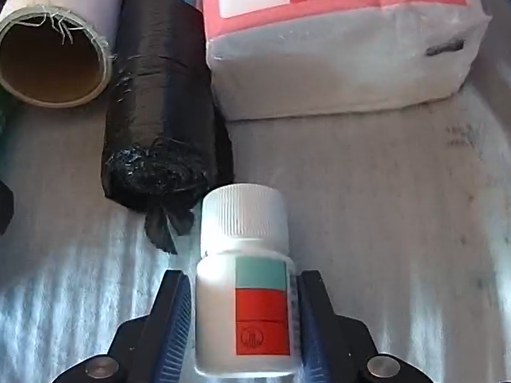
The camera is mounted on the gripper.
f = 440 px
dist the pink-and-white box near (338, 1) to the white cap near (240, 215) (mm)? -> Roughly 63 millimetres in a straight line.
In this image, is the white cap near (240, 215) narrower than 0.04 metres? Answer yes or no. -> Yes
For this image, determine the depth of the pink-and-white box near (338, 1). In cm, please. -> Looks like 11.0 centimetres.
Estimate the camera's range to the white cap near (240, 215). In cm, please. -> Its depth is about 11.6 centimetres.
